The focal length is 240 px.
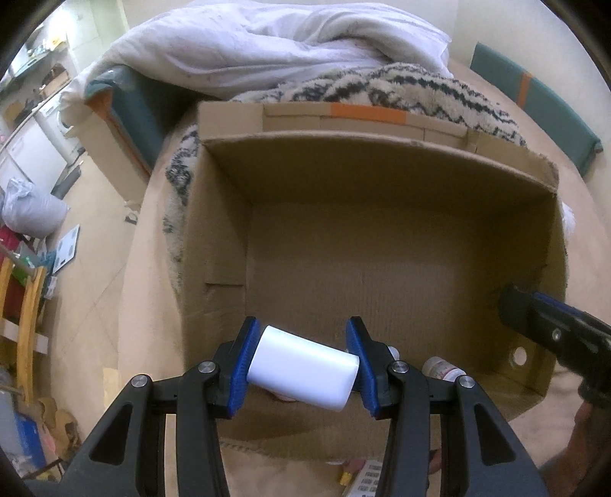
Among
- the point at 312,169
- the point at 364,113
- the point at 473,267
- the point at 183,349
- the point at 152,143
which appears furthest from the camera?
the point at 152,143

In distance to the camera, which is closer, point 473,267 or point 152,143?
point 473,267

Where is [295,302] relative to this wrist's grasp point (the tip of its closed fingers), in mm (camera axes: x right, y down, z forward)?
(-6, 3, 77)

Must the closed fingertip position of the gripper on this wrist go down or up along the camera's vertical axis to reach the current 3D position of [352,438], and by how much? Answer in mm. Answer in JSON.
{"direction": "down", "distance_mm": 121}

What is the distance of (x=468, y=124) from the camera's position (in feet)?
0.850

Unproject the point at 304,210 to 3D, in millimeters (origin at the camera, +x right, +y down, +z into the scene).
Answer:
(1, -46, 216)

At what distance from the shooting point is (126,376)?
0.645 ft

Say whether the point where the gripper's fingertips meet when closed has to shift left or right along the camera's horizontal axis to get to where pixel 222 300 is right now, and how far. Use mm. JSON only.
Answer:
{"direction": "left", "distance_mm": 57}

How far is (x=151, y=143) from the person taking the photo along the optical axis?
0.344 m

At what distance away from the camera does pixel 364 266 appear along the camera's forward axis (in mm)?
208

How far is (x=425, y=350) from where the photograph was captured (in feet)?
0.637

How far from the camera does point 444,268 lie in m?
0.204

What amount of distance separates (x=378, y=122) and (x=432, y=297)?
21.8cm

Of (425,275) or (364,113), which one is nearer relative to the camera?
(425,275)

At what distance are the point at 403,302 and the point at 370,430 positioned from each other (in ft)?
0.402

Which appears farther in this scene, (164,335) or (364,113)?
(364,113)

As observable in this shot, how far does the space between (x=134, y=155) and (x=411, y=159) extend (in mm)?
452

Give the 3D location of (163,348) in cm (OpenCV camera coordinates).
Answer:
(-15.0, 9.5, 20.9)

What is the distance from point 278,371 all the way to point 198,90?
1.557 ft

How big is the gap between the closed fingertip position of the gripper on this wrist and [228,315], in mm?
69

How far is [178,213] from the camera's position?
0.202 meters

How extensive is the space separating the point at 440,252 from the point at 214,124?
225 millimetres

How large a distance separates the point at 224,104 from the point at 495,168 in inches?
7.80

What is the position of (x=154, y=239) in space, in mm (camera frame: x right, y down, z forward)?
(-202, -28, 274)

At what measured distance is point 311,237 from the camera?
0.213 meters

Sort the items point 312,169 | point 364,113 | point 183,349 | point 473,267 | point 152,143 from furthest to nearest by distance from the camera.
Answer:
1. point 152,143
2. point 364,113
3. point 473,267
4. point 312,169
5. point 183,349

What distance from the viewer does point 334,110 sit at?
0.818 ft
